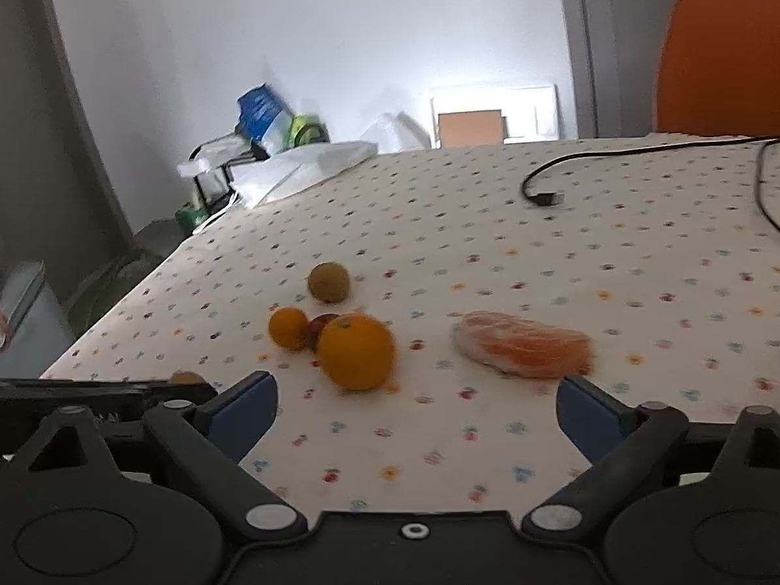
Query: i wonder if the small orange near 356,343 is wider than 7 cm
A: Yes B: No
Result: B
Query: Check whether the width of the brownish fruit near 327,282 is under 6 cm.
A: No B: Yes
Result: B
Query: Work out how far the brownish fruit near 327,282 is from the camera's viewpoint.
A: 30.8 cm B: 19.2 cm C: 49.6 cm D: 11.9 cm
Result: A
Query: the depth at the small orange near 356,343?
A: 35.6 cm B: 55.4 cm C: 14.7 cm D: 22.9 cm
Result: D
